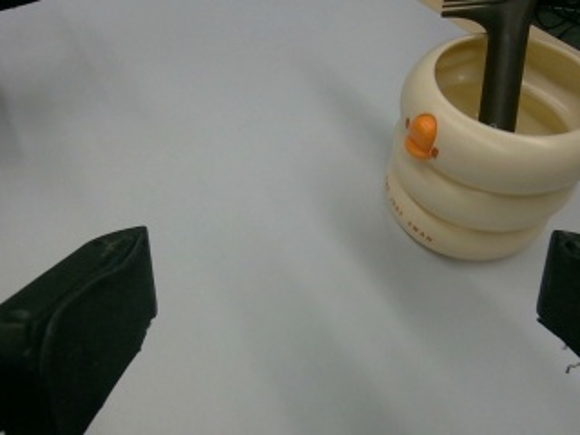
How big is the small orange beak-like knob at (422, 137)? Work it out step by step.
Physical size ≈ 2.0 cm
Edges: (422, 115), (422, 158)
Size in pixels = 158 − 115 = 43 px
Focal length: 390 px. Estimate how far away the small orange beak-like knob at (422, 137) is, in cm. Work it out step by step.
Depth = focal length × physical size / size in pixels = 390 × 2.0 / 43 = 18.1 cm
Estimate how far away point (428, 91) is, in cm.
18.9
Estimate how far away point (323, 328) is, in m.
0.224
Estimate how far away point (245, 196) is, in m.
0.279
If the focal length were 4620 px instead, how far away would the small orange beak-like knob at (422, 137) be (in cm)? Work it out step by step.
Depth = focal length × physical size / size in pixels = 4620 × 2.0 / 43 = 214.9 cm
